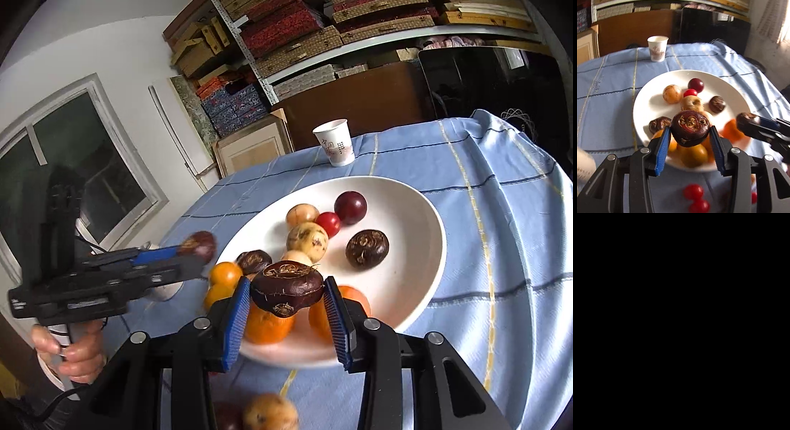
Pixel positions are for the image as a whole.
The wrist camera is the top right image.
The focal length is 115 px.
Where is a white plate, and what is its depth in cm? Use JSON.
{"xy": [730, 91], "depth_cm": 29.4}
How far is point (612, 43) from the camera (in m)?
0.849
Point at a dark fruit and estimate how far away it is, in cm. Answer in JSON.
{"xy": [690, 130], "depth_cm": 10.9}
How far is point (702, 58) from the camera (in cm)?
46.0
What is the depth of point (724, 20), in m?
1.028
